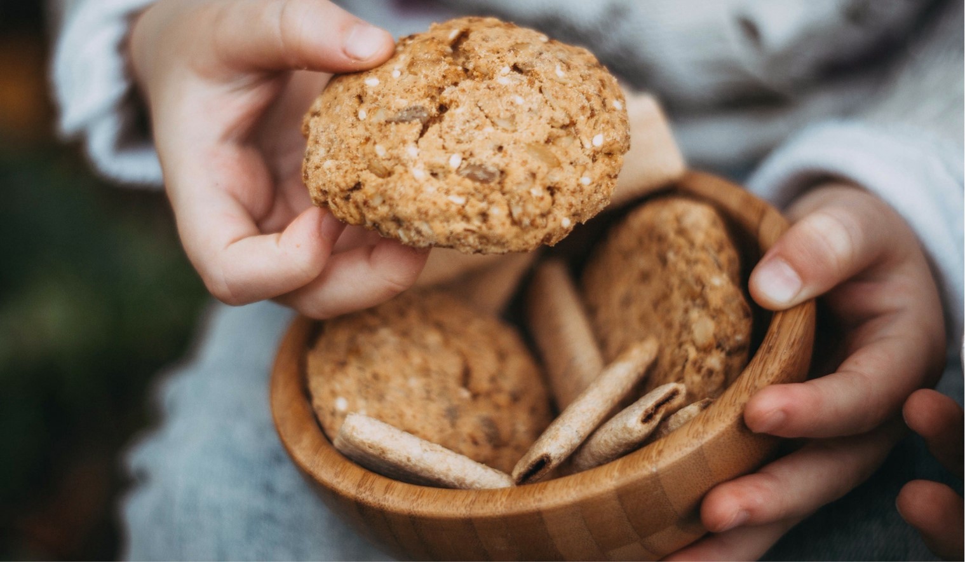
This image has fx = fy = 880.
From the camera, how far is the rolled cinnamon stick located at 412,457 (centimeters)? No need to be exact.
21 centimeters
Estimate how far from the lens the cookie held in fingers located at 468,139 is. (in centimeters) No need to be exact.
19 centimeters
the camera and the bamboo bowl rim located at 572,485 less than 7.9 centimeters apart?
nope
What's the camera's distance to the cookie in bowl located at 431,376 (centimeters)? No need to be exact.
25 centimeters
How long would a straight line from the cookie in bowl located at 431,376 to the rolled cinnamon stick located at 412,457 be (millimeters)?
41 millimeters
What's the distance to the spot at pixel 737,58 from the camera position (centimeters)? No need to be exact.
34 centimeters
